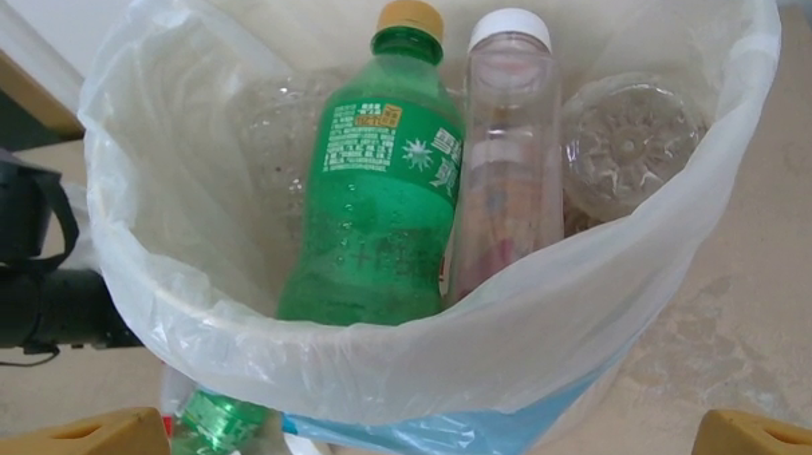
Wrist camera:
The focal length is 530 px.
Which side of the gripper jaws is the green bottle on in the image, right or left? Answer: left
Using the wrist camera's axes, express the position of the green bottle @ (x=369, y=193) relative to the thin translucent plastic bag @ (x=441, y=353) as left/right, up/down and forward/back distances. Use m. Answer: left 0.024 m, up 0.047 m, forward 0.047 m
